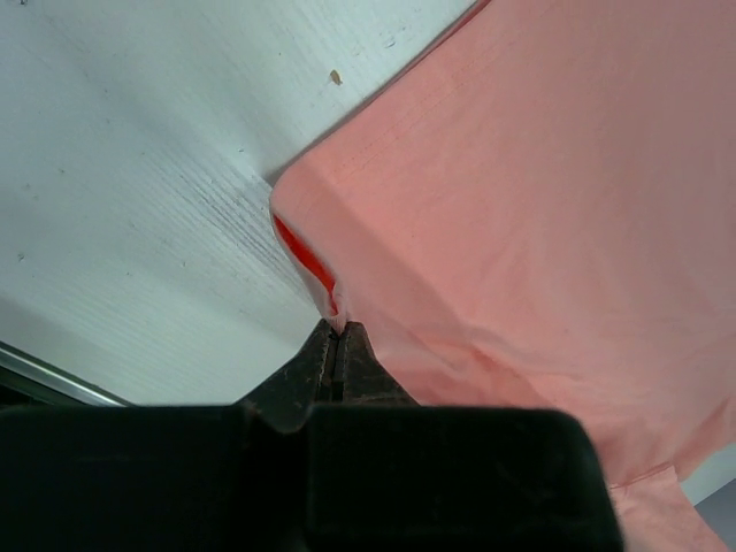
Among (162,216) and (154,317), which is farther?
(154,317)

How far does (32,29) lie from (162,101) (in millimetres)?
48

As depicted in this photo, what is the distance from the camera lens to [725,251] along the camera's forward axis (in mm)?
367

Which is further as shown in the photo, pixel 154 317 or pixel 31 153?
pixel 154 317

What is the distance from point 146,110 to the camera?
190 mm

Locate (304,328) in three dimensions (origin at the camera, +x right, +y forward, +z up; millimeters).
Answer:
(-34, 277, -29)

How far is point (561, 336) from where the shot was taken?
0.356 meters

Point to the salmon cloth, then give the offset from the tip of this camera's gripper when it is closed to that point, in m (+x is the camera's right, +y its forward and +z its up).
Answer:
[552,207], offset (0.127, 0.133, 0.062)

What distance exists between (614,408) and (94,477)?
1.668 ft

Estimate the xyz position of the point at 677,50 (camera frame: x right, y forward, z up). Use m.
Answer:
(0.181, 0.253, 0.131)

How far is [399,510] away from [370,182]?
218 mm

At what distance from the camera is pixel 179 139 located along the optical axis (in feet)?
0.656

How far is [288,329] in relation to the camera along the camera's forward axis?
274mm

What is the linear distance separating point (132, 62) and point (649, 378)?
49.2cm

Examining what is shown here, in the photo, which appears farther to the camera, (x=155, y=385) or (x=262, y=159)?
(x=155, y=385)

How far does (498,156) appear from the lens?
0.251m

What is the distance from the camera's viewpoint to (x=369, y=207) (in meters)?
0.245

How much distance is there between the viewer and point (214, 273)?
0.786 ft
